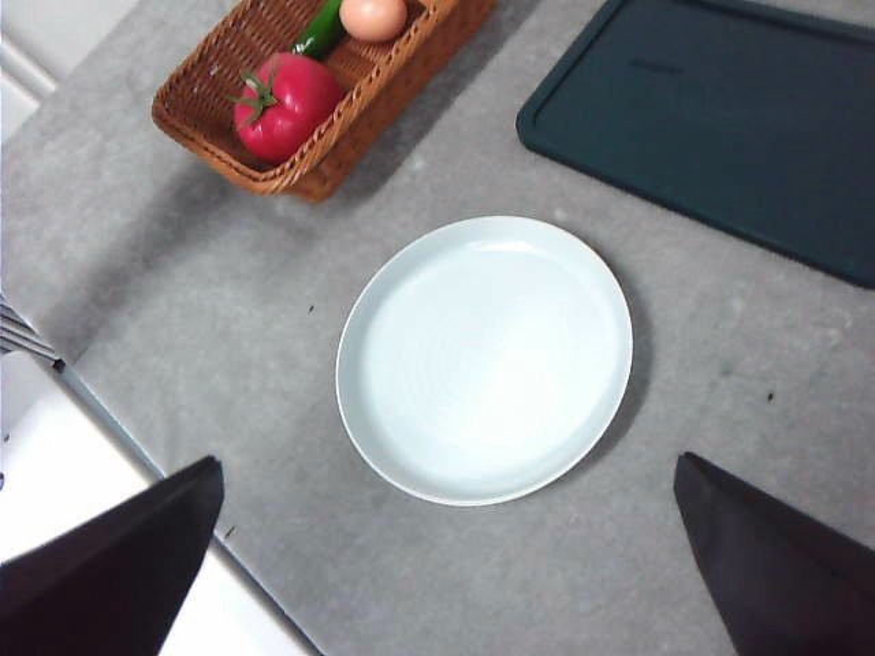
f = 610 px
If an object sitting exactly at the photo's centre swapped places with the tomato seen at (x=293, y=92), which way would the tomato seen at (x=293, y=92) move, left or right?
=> Right.
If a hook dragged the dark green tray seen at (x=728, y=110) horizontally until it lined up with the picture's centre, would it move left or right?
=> Left.
